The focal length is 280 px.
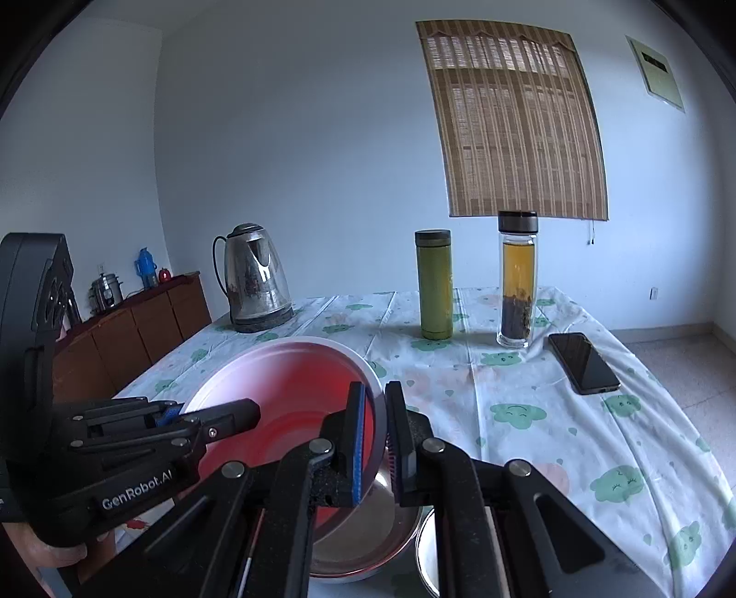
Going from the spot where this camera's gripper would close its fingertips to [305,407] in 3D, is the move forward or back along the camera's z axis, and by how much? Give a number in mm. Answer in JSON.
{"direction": "forward", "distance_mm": 29}

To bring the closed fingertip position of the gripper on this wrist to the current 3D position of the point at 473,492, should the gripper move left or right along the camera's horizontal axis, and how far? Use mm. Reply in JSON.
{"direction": "right", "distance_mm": 24}

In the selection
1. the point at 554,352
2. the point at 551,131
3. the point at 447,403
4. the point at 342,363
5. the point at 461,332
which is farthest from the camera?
the point at 551,131

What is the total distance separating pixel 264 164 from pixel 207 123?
2.641 ft

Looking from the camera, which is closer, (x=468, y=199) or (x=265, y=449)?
(x=265, y=449)

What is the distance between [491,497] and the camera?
0.206ft

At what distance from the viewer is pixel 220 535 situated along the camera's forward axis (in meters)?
0.041

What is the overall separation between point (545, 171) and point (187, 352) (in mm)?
2028

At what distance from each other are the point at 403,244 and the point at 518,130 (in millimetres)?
1117

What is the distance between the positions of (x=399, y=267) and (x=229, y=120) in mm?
1798

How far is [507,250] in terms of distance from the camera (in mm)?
385

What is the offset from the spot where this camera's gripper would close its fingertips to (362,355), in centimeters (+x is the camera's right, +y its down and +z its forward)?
(-1.5, 2.7, 33.4)

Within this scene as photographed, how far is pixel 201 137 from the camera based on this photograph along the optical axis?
67.55 inches

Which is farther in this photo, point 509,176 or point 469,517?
point 509,176

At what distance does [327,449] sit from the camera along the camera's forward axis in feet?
0.251

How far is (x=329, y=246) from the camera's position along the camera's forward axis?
186.6cm

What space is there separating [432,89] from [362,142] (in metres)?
0.602

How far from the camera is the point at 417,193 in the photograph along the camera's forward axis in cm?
162.1

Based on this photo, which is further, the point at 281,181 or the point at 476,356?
the point at 281,181

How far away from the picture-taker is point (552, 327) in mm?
453

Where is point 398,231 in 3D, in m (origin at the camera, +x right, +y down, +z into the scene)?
(0.174, -0.543, 1.735)

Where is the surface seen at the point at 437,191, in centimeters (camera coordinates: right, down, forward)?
(41.1, -77.5, 159.2)

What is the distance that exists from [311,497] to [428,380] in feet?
1.083

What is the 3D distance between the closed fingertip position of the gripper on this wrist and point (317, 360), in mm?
39

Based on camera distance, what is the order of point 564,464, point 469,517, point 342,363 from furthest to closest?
1. point 564,464
2. point 342,363
3. point 469,517

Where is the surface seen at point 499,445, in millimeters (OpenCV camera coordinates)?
(133, 133, 249)

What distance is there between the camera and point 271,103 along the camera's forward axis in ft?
5.009
